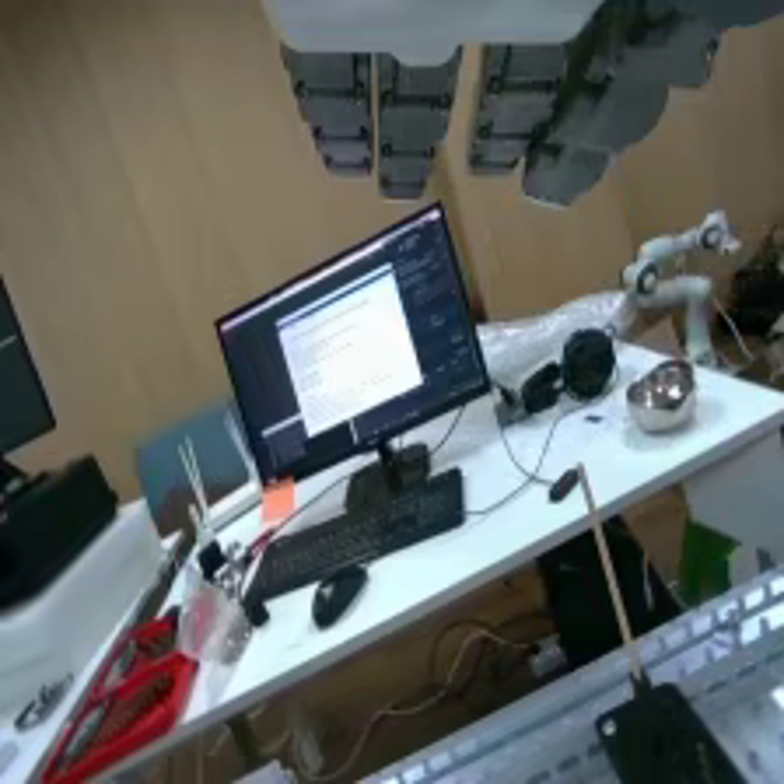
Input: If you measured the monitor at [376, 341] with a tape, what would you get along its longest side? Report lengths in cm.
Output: 52.8cm
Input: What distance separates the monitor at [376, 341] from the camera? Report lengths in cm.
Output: 105.5cm
